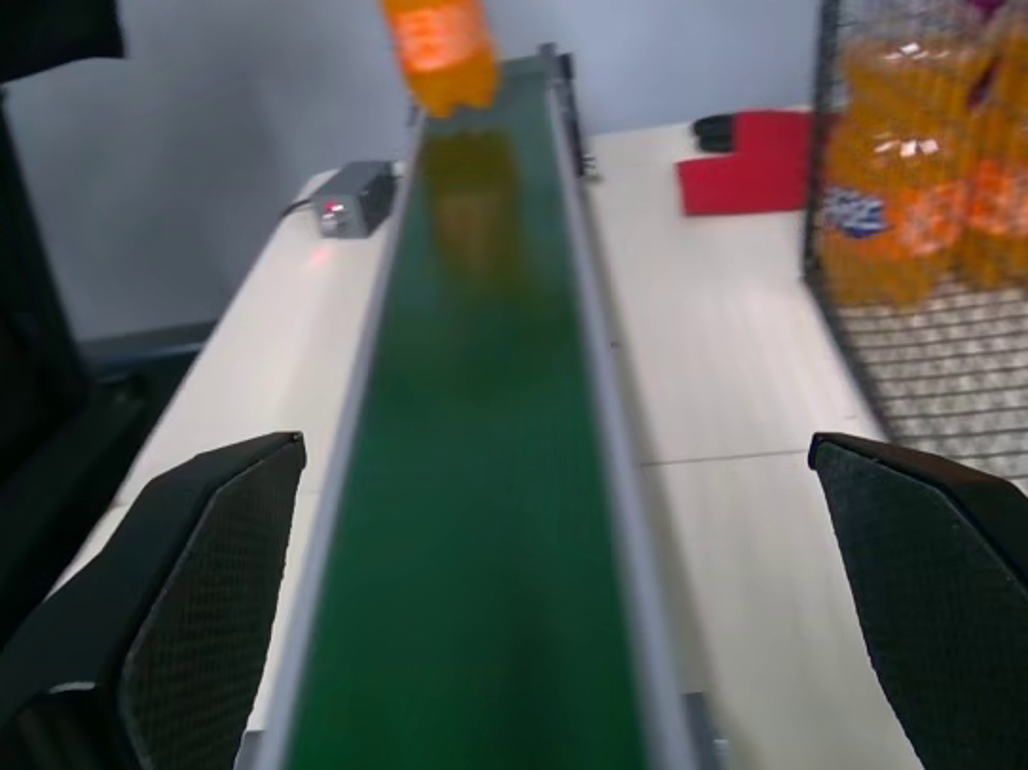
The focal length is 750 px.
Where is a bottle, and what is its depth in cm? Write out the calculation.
Location: (437, 21)
Edges: (390, 31), (482, 8)
Size in pixels = √((482 − 390)² + (31 − 8)²) = 95 px
Real size ≈ 6.1 cm
Distance = focal length × real size ÷ size in pixels = 750 × 6.1 ÷ 95 = 48.2 cm
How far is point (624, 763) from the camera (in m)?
0.148
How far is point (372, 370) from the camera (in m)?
0.275
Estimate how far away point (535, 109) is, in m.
0.476
